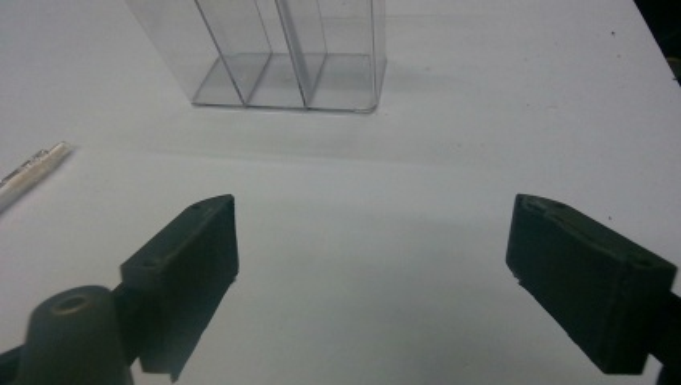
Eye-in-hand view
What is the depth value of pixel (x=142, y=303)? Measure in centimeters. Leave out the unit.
6.3
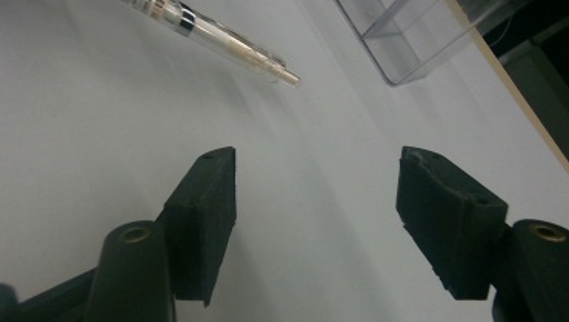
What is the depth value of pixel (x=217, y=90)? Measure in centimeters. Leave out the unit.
16.8
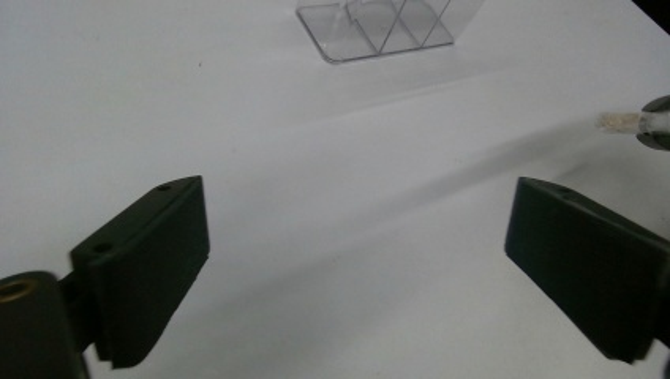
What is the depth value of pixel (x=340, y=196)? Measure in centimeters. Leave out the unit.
19.1
